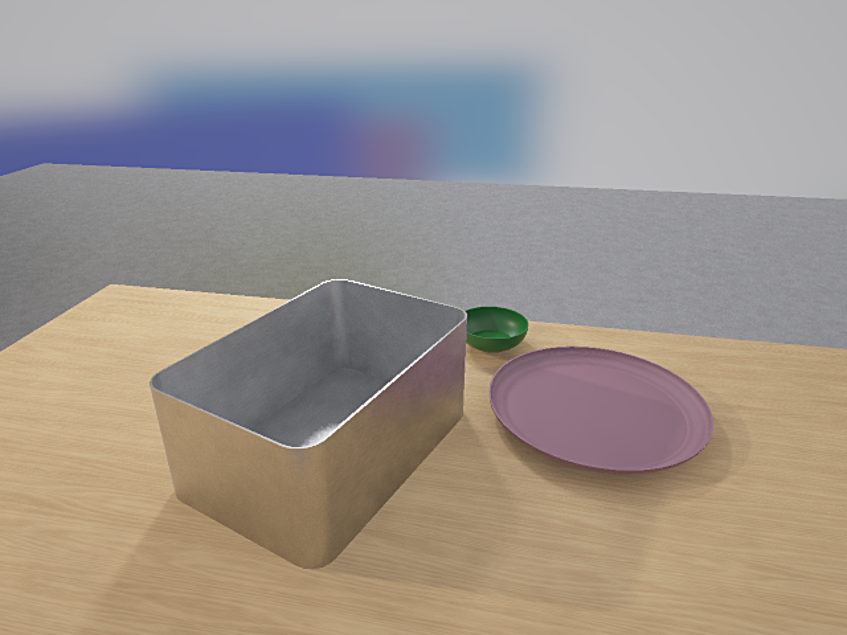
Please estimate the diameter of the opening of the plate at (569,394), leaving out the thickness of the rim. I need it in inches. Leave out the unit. 9
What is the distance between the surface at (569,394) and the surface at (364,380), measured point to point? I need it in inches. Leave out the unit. 10
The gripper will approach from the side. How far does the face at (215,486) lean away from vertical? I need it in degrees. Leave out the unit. 0
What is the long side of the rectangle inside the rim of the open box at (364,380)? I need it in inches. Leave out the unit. 11
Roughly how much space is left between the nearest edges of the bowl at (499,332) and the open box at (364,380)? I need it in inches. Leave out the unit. 4
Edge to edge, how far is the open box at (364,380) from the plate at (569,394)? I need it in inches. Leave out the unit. 1
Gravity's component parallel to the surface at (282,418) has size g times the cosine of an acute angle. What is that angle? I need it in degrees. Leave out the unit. 90
